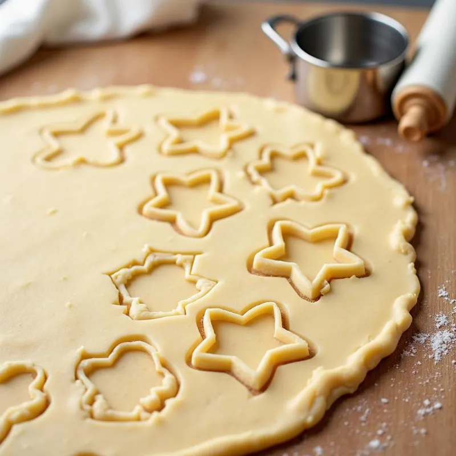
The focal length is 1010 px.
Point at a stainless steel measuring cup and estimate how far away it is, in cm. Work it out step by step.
Pixel: (343, 61)
Edge pixels: (263, 31), (398, 76)
Size in the image = √((398 - 263)² + (76 - 31)²) = 142 px
True size ≈ 9.8 cm
Distance from the camera = focal length · true size / size in the image = 1010 · 9.8 / 142 = 69.7 cm
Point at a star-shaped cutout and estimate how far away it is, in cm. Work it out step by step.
Pixel: (235, 362)
Edge pixels: (196, 347), (308, 347)
Size in the image = 308 - 196 = 112 px
True size ≈ 5.9 cm
Distance from the camera = focal length · true size / size in the image = 1010 · 5.9 / 112 = 53.2 cm
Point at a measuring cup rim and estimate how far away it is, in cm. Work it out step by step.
Pixel: (351, 66)
Edge pixels: (289, 44), (408, 38)
Size in the image = √((408 - 289)² + (44 - 38)²) = 119 px
True size ≈ 8.0 cm
Distance from the camera = focal length · true size / size in the image = 1010 · 8.0 / 119 = 67.9 cm
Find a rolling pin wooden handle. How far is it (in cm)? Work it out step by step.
Pixel: (419, 112)
Edge pixels: (416, 141), (420, 86)
Size in the image = √((420 - 416)² + (141 - 86)²) = 55 px
True size ≈ 3.5 cm
Distance from the camera = focal length · true size / size in the image = 1010 · 3.5 / 55 = 64.3 cm
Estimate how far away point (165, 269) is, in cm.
57.7
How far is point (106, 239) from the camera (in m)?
0.59
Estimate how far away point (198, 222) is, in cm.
60.5
